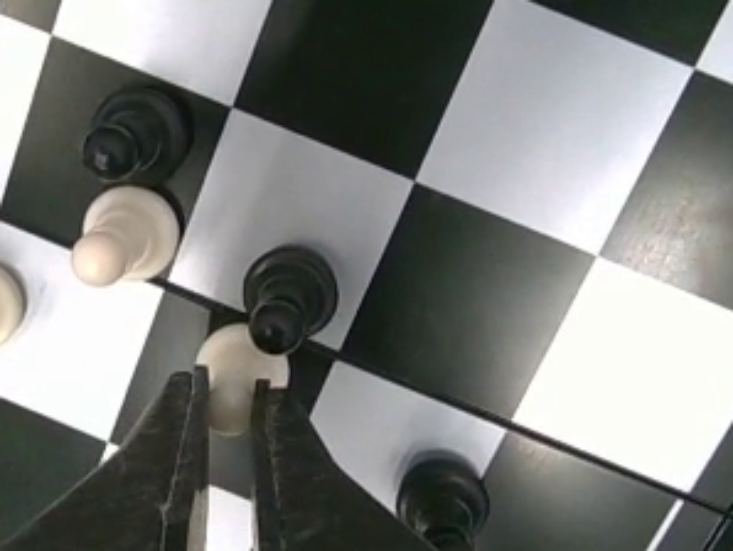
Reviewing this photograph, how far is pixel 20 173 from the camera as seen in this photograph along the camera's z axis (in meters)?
0.16

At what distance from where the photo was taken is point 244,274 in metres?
0.16

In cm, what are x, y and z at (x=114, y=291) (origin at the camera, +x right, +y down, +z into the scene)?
(-4.3, 0.3, 16.1)

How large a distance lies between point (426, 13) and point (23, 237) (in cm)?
7.6

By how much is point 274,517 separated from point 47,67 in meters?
0.09

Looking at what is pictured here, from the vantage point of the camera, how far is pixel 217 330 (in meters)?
0.16

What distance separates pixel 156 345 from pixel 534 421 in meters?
0.07

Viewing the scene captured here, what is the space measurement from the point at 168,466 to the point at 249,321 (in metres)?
0.06

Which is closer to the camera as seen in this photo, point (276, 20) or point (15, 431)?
point (276, 20)

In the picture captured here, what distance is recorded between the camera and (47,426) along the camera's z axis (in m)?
0.17

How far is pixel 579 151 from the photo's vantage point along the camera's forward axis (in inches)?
6.04

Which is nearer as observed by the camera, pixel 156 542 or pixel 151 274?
pixel 156 542

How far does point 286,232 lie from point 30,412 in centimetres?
5.8

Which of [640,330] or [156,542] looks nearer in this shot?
[156,542]

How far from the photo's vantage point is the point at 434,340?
0.16 metres

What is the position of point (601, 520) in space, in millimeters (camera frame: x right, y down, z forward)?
(40, 42, 170)

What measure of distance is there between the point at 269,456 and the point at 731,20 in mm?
94

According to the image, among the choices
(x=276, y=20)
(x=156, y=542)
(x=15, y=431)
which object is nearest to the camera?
(x=156, y=542)

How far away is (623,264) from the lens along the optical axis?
0.519 feet

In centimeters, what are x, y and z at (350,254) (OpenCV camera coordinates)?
(-0.3, -0.3, 15.8)

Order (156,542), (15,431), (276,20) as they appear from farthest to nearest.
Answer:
(15,431), (276,20), (156,542)

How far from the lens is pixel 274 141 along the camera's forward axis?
0.15 metres

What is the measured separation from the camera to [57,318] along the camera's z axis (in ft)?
0.53
